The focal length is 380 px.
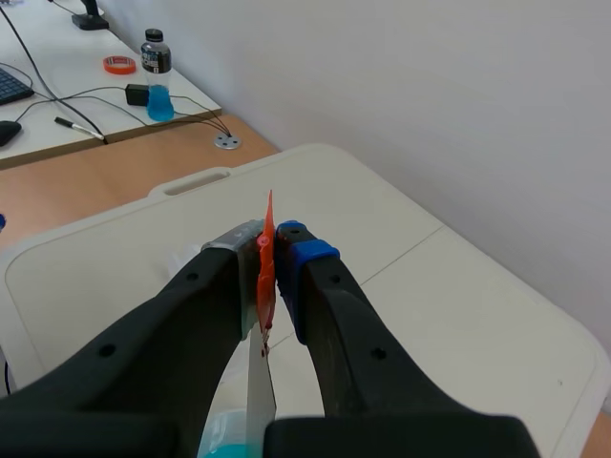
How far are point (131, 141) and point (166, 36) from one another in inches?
19.83

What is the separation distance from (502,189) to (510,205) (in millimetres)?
31

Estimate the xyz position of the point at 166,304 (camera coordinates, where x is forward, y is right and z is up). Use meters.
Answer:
(0.077, -0.030, -0.016)

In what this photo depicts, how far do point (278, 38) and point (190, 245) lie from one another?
617 millimetres

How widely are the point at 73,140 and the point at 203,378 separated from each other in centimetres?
98.4

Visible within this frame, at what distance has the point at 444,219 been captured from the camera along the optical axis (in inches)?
28.95

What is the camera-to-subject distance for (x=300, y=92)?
2.901ft

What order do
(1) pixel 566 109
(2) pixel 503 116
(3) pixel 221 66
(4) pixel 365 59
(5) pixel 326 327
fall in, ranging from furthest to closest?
(3) pixel 221 66, (4) pixel 365 59, (2) pixel 503 116, (1) pixel 566 109, (5) pixel 326 327

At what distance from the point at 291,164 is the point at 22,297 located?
1.323 feet

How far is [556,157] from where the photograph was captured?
0.554 meters

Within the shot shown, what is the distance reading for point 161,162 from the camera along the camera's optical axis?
906 mm

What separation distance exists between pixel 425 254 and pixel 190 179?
1.186 feet

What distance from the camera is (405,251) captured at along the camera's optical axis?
1.750ft

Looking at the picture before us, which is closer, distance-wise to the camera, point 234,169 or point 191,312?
point 191,312

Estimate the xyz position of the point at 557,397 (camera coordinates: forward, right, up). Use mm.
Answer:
(416, 278, -193)

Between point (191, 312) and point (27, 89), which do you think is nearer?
point (191, 312)

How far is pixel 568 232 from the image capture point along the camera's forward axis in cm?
58.1

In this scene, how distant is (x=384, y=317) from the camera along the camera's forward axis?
448 millimetres

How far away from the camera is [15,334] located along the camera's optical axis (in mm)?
349

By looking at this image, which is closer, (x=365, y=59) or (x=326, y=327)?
(x=326, y=327)

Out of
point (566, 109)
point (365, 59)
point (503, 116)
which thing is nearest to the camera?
point (566, 109)

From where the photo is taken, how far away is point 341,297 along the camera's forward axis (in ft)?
0.270

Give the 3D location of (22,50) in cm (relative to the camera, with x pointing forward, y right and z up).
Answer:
(112.2, -87.8, 53.9)
